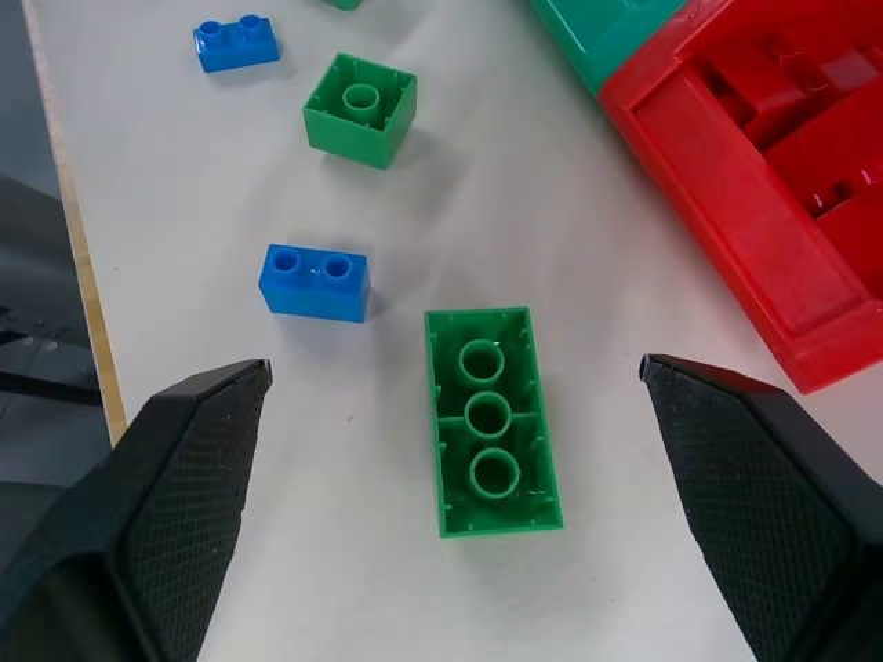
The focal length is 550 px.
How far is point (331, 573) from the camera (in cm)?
15.5
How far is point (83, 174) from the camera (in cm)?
21.1
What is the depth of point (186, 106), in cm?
22.6
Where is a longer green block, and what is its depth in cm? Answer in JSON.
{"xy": [491, 421], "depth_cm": 16.8}
